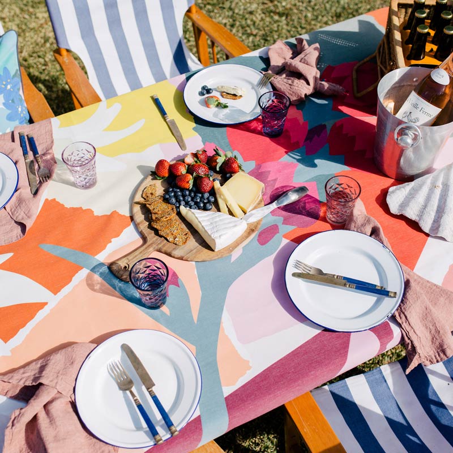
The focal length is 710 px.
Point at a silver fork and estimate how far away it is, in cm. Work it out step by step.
Location: (320, 272)
Endpoints: (293, 264), (384, 289)
Apparent size = √((384 − 293)² + (289 − 264)²) = 94 px
True size ≈ 20.5 cm
Distance from the camera = focal length × true size ÷ apparent size = 710 × 20.5 ÷ 94 = 154.8 cm
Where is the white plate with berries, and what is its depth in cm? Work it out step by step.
Location: (214, 98)
Endpoints: (183, 96), (270, 89)
Apparent size = √((270 − 183)² + (96 − 89)²) = 87 px
True size ≈ 23.2 cm
Distance from the camera = focal length × true size ÷ apparent size = 710 × 23.2 ÷ 87 = 189.3 cm
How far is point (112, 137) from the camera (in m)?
1.81
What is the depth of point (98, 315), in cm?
152.8
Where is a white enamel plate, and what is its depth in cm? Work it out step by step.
Location: (120, 405)
Endpoints: (81, 418), (195, 359)
Apparent size = √((195 − 81)² + (418 − 359)²) = 128 px
True size ≈ 25.7 cm
Distance from the camera = focal length × true size ÷ apparent size = 710 × 25.7 ÷ 128 = 142.6 cm
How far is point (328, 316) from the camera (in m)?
1.51
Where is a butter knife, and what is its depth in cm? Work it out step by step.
Location: (342, 283)
Endpoints: (293, 272), (396, 295)
Apparent size = √((396 − 293)² + (295 − 272)²) = 106 px
True size ≈ 22.7 cm
Distance from the camera = focal length × true size ÷ apparent size = 710 × 22.7 ÷ 106 = 152.0 cm
